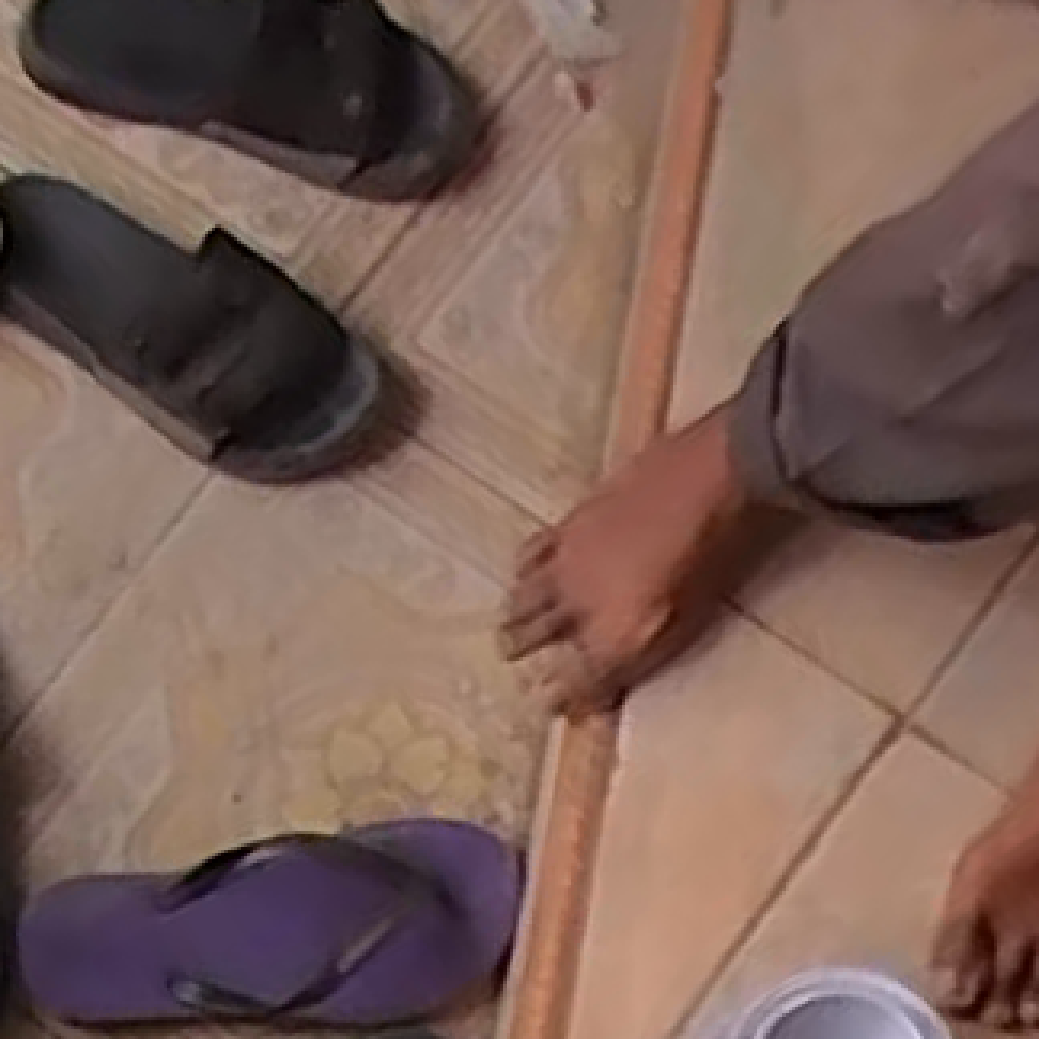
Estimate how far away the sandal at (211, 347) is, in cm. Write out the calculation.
Edge pixels: (2, 180), (352, 454)
Real size ~ 25.8 cm
Size in the image = sqrt((352 - 2)**2 + (454 - 180)**2) = 444 px
Focal length ~ 2010 px
Depth = focal length * real size / size in the image = 2010 * 25.8 / 444 = 116.8 cm
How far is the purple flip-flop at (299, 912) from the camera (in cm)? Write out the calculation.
Edge pixels: (19, 968), (522, 899)
Real size ~ 27.4 cm
Size in the image = sqrt((522 - 19)**2 + (968 - 899)**2) = 508 px
Depth = focal length * real size / size in the image = 2010 * 27.4 / 508 = 108.4 cm
